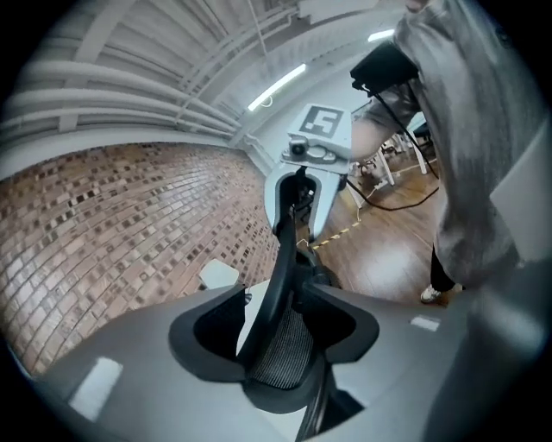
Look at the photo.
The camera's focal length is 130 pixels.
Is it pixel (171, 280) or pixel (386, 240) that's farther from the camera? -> Pixel (386, 240)
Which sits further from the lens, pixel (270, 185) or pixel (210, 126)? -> Pixel (210, 126)
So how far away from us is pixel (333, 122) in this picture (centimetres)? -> Approx. 14.2 cm
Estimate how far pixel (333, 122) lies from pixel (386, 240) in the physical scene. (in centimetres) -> Approx. 150.8 cm
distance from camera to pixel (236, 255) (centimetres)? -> Approx. 108.7 cm
